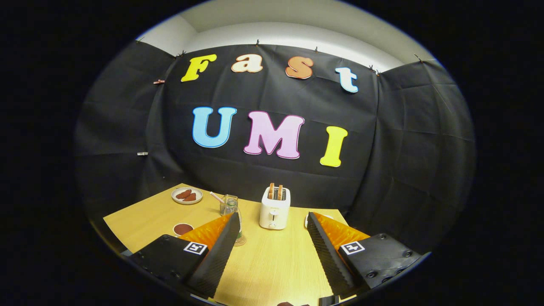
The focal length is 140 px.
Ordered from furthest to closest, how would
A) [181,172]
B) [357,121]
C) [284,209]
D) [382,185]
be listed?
1. [181,172]
2. [357,121]
3. [382,185]
4. [284,209]

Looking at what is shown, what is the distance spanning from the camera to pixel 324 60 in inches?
29.20

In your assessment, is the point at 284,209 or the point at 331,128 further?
the point at 331,128

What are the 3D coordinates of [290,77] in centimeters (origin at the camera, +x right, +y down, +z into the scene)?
(10.3, -62.2, 78.0)

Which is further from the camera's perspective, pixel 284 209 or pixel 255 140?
pixel 255 140

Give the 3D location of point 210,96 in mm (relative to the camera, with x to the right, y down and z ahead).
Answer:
(-459, -502, 817)

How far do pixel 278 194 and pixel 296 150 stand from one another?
0.35 m

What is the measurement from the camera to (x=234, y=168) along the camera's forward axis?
34.17 inches

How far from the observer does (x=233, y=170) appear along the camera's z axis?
0.87m

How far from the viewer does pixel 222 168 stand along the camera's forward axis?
876 mm

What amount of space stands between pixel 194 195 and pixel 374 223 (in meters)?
1.21

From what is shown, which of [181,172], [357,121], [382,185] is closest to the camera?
[382,185]

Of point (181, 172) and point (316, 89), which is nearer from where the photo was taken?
point (316, 89)

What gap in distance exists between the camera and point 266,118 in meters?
0.82

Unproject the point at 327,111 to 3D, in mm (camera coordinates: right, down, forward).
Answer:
(336, -346, 804)

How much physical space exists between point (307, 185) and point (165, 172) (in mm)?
1156

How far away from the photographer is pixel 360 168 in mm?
847

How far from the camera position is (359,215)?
0.81 meters

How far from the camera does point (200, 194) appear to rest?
77.1cm

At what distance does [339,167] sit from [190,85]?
1323mm

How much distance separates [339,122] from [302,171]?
0.44 metres

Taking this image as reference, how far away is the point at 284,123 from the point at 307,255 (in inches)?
31.39

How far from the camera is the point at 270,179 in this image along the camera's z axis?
86.8 centimetres
